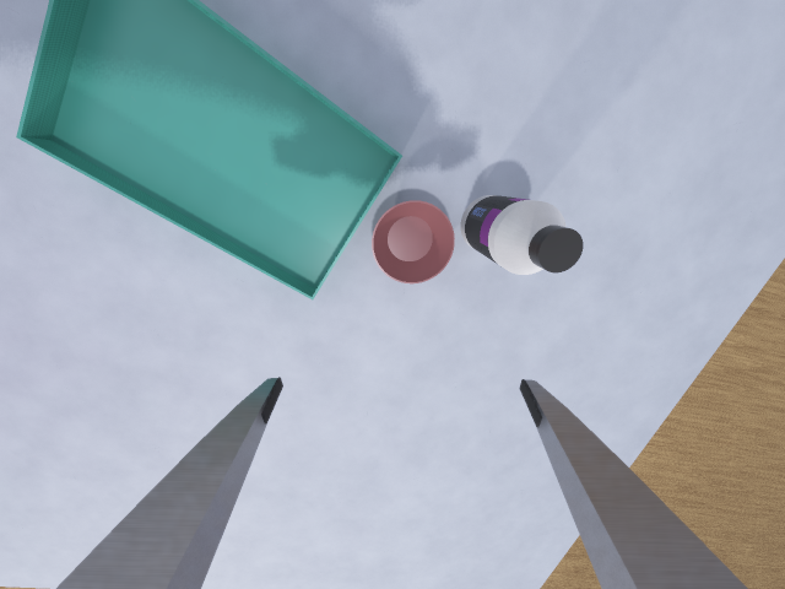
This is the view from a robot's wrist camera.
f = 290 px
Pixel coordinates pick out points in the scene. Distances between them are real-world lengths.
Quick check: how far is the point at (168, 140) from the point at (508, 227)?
29.9 centimetres
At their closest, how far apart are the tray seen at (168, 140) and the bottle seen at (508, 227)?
8.4 centimetres
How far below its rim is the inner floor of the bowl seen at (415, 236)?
2.4 centimetres
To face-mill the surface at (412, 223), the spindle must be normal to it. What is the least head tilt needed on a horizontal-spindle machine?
89°
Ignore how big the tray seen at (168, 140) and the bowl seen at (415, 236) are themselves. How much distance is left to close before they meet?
1.2 centimetres
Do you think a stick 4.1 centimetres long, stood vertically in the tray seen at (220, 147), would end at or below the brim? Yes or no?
no
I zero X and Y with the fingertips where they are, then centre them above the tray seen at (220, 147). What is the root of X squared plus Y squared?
16.1 centimetres
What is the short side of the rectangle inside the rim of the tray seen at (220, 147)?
15.6 centimetres
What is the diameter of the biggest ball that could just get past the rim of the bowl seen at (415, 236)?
7.8 centimetres
